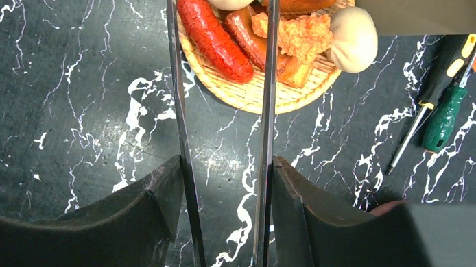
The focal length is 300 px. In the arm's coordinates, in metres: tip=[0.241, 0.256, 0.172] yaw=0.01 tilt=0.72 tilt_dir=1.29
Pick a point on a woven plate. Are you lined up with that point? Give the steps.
Woven plate: at (241, 96)
Going straight down, the gripper lands at: (193, 115)
Gap right in the picture ≈ 0.046 m
Gap up in the picture ≈ 0.020 m
Picture right, in the arm's axes = (cos(yaw), sin(yaw)) = (cos(0.01), sin(0.01)) = (1.000, 0.010)
Picture up, in the arm's axes = (-sin(yaw), cos(yaw)) = (-0.010, 1.000)
Move = gap right × picture right + gap up × picture up = 0.046 × (1.000, 0.010) + 0.020 × (-0.010, 1.000) = (0.046, 0.020) m
Target = tip + move = (0.241, 0.256) + (0.046, 0.020) = (0.287, 0.276) m
Length of the move = √(0.046² + 0.020²) = 0.050 m
Lined up (within 0.02 m)? 0.050 ≥ 0.02, so no
